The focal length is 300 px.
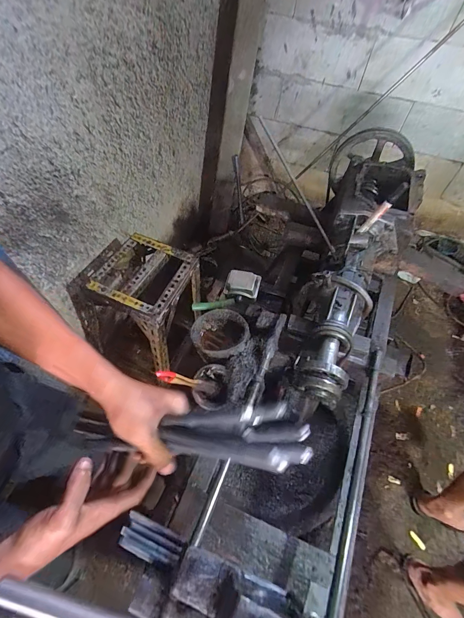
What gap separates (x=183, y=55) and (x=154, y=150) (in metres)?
0.385

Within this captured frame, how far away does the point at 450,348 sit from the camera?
1.399 metres

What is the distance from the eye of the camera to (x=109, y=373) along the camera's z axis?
0.358 meters

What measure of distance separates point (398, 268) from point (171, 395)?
75.1 centimetres

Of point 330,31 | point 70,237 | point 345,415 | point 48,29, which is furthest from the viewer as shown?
point 330,31

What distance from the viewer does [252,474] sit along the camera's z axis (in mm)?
981

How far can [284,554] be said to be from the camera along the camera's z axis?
19.26 inches

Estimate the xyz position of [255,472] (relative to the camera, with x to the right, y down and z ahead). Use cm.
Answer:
(7.8, 53.6, 98.0)

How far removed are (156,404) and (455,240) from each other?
193.5 centimetres

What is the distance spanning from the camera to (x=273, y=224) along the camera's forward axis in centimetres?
182.1

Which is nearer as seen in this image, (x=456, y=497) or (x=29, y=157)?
(x=29, y=157)

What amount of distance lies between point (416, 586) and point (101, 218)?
155.1 centimetres

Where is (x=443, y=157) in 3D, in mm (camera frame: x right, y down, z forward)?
(974, -694, 1378)

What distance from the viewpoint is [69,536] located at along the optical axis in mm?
310

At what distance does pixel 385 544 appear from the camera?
1.020 meters

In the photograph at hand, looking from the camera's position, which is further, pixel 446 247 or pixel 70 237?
pixel 446 247

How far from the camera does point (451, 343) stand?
4.629 ft

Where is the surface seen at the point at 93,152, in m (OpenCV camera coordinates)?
(-0.407, -0.463, 0.883)

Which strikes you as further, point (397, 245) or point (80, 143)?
point (80, 143)

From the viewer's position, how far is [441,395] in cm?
128.9

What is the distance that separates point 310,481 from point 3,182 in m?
1.179

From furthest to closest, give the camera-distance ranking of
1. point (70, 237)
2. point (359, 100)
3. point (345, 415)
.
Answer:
point (359, 100) > point (345, 415) > point (70, 237)

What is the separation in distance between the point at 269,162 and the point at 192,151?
1.629 feet
